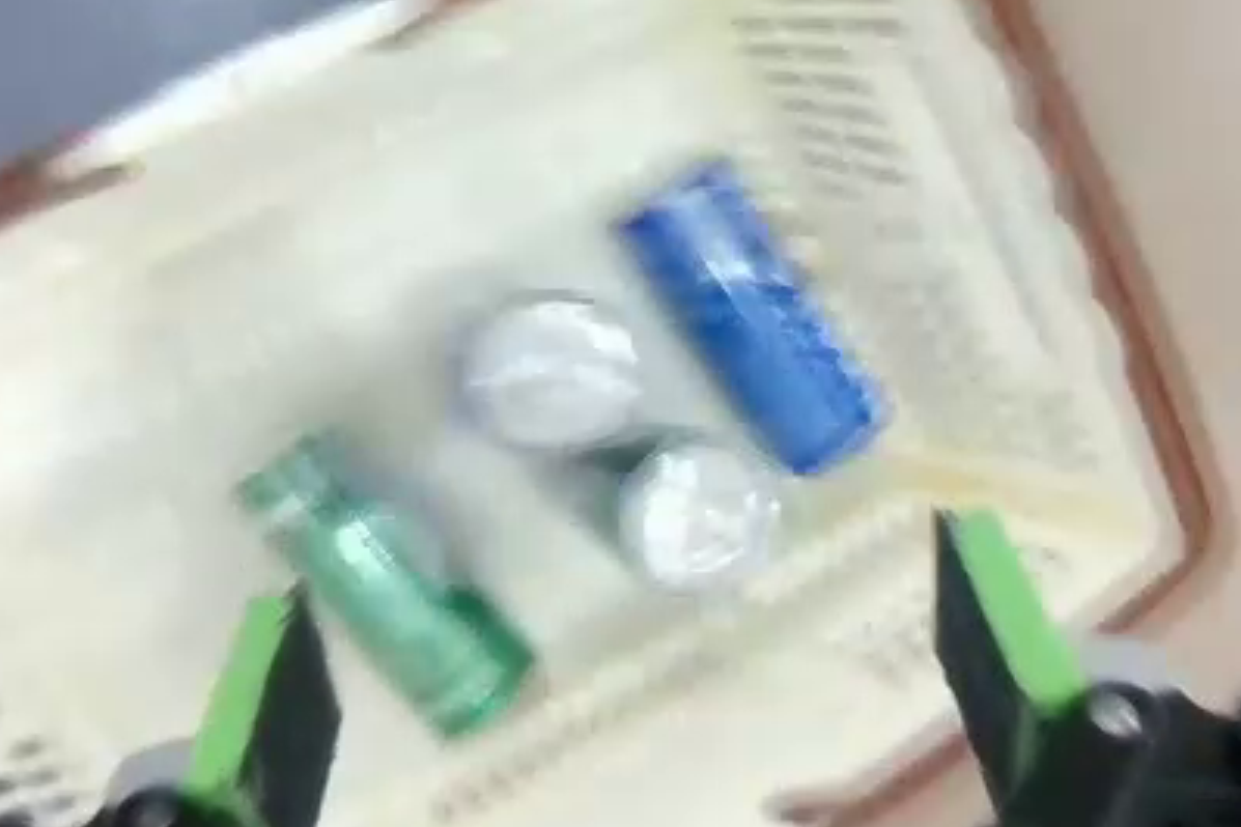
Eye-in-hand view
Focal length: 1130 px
If a gripper meant to grasp the rightmost of the green can located at x=424, y=626 or the blue can located at x=701, y=240 in the image slipped onto the other one, which did it end up grasping?
a: the blue can
b: the green can
b: the green can
Because of the green can located at x=424, y=626, which side of the frame is the risky lane, right or left?
a: right
b: left
b: left
Which of the green can located at x=424, y=626 or the blue can located at x=701, y=240 survives longer if the picture is cropped upward from its bottom?
a: the green can
b: the blue can
b: the blue can
